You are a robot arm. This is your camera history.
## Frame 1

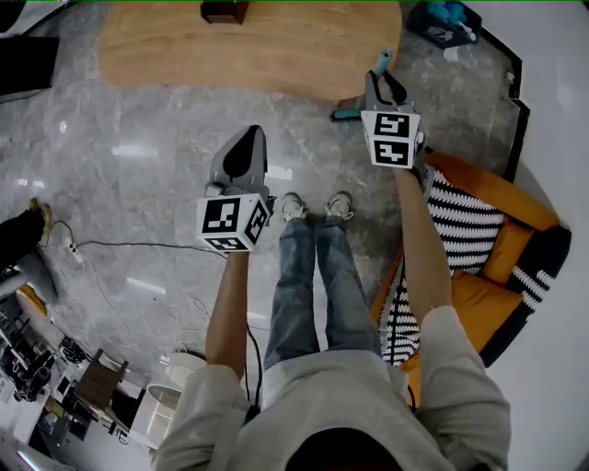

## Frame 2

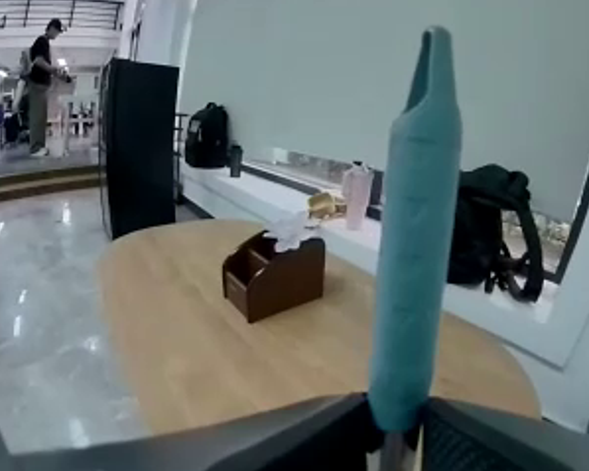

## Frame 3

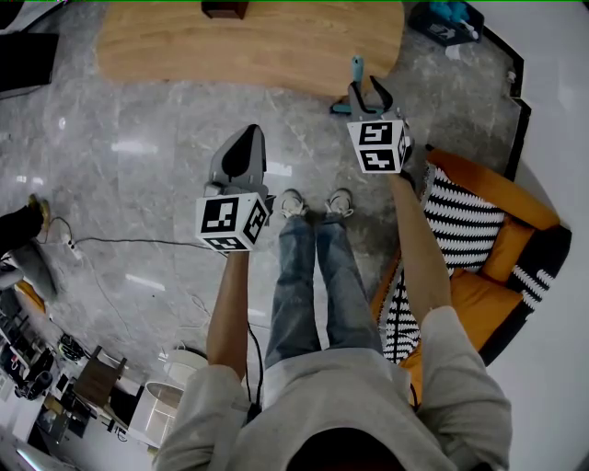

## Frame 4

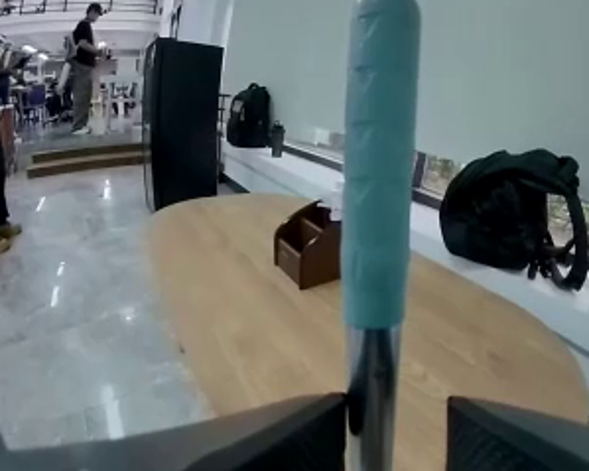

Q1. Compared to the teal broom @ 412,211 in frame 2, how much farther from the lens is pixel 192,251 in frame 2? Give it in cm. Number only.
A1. 67.4

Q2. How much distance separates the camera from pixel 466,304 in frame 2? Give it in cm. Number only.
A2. 72.1

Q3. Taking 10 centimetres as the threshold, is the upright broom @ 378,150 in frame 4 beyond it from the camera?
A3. no

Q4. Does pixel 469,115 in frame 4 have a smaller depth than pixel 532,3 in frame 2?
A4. no

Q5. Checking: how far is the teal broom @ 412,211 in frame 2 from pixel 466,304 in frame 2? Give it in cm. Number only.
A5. 80.0

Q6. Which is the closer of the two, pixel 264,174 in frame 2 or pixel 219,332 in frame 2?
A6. pixel 219,332 in frame 2

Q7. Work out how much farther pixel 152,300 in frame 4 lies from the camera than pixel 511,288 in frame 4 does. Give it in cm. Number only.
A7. 60.0

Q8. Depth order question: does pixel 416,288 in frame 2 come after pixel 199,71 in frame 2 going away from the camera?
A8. no

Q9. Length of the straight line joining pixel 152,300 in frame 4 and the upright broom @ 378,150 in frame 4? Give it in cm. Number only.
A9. 135.5

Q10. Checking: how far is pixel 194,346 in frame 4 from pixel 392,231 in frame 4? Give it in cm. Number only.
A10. 36.3

